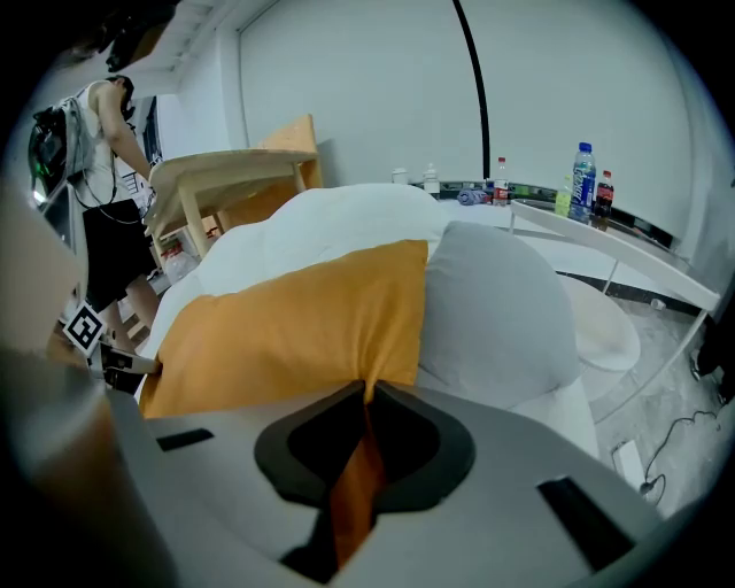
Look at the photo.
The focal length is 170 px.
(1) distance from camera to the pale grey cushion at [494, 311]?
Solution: 15.3 centimetres
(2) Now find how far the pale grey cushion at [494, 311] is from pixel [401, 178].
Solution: 91.5 centimetres
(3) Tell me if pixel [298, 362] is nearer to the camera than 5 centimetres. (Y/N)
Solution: N
